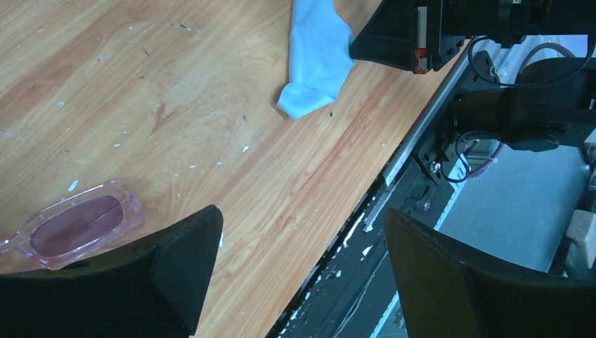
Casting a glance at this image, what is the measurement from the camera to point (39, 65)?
0.19m

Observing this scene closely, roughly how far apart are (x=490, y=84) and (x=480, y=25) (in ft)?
0.92

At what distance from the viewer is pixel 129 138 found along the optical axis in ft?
0.71

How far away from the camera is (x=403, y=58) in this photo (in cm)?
25.7

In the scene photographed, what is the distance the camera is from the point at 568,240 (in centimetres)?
62.6

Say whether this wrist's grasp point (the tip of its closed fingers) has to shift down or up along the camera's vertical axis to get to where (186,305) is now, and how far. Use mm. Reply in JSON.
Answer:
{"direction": "down", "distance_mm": 28}

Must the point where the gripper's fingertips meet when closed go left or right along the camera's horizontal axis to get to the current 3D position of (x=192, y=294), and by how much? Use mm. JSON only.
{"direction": "left", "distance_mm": 40}

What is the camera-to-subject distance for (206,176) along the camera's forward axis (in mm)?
249

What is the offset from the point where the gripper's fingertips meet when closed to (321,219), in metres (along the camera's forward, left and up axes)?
(0.165, -0.019, -0.030)

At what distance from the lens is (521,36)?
198mm

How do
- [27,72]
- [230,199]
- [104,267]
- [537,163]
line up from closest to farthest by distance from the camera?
[104,267]
[27,72]
[230,199]
[537,163]

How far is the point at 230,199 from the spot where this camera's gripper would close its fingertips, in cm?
12.8

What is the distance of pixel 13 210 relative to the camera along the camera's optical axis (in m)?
0.19

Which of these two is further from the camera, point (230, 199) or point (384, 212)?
point (384, 212)

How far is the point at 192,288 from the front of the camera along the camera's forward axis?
0.11m

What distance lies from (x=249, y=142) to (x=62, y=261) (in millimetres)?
152

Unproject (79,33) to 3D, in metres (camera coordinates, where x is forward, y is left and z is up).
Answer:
(0.197, 0.147, 0.091)

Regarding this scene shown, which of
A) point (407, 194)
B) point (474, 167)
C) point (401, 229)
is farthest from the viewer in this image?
point (474, 167)

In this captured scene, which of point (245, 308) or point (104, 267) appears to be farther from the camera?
point (245, 308)

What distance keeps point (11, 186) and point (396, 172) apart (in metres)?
0.35

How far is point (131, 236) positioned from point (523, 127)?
14.88 inches

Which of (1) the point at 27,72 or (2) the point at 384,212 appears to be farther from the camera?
(2) the point at 384,212

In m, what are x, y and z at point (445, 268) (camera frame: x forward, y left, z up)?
(0.085, -0.040, -0.027)

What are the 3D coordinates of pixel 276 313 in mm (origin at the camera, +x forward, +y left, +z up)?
(298, 26, -138)

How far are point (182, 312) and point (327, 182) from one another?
223 millimetres

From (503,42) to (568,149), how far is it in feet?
1.93

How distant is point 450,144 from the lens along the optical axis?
399 millimetres
